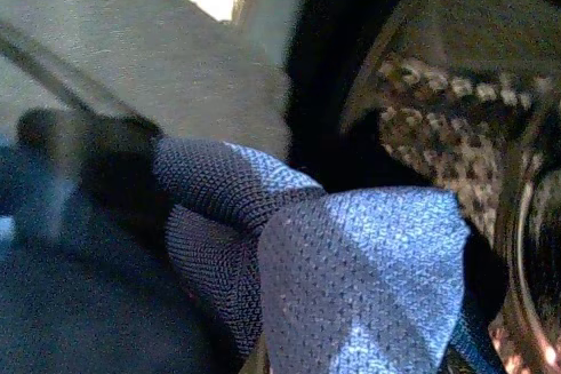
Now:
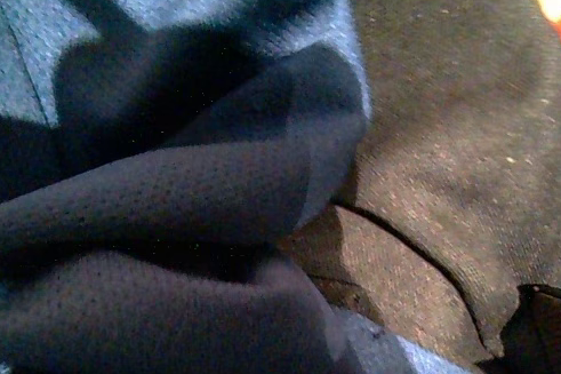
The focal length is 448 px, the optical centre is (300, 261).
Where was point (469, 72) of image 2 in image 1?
out of view
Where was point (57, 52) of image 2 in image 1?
out of view
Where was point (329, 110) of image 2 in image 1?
out of view
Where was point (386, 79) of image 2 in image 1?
out of view
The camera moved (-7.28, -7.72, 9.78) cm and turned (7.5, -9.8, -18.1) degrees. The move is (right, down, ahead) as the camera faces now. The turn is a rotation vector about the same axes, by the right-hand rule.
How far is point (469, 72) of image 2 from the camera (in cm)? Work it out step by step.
In image 1: out of view, so can't triangulate
Depth by eye ≈ 11.3 cm
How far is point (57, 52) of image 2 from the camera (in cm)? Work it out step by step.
In image 1: out of view, so can't triangulate
Depth by eye ≈ 8.4 cm
